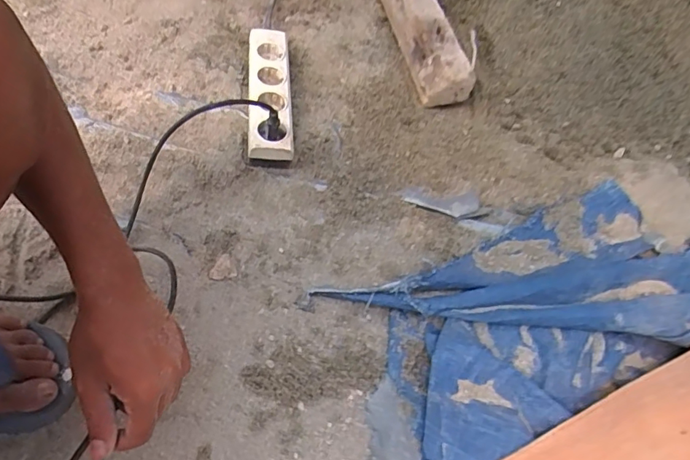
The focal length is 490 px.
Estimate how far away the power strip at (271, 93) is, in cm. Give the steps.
Endpoints: (271, 29), (271, 162)
Real size ≈ 19.0 cm
Apparent size = 162 − 29 = 133 px
Depth = focal length × real size ÷ apparent size = 490 × 19.0 ÷ 133 = 70.0 cm
